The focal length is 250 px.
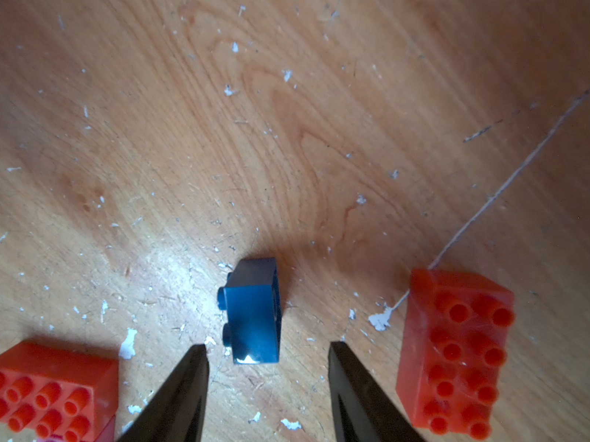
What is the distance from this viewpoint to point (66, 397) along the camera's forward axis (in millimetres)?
119

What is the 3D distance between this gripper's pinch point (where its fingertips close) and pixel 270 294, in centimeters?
2.2

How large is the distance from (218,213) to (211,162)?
0.94 inches

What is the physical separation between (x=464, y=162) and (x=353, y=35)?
7.3cm

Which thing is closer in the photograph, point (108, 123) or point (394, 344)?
point (108, 123)

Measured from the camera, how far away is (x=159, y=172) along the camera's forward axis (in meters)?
0.121

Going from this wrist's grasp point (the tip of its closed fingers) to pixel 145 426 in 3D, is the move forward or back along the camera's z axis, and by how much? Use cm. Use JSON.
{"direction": "back", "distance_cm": 3.8}

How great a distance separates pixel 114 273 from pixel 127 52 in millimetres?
108

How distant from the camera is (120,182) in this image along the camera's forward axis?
0.121m

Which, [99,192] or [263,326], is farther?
[99,192]

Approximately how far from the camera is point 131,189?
0.122 metres

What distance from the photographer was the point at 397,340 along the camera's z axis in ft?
0.449

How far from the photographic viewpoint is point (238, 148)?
0.119 metres

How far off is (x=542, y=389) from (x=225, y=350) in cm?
16.3

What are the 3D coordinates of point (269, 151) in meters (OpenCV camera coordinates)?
(-0.013, -0.032, 0.120)

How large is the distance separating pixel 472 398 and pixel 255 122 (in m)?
0.150

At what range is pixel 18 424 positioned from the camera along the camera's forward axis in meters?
0.119

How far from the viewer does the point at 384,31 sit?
0.367 ft

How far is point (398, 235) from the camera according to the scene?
0.127m

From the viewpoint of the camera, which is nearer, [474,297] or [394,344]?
[474,297]

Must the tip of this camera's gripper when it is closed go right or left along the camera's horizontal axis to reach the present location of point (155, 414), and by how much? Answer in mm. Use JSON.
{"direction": "left", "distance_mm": 26}

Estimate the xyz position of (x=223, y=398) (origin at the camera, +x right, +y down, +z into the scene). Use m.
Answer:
(-0.042, 0.096, 0.141)

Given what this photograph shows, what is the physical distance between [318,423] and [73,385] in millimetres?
133

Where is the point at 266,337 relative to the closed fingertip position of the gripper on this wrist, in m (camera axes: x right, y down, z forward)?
(-0.002, -0.005, 0.004)

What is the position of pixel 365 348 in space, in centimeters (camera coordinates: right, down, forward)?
(3.6, 6.3, 13.7)
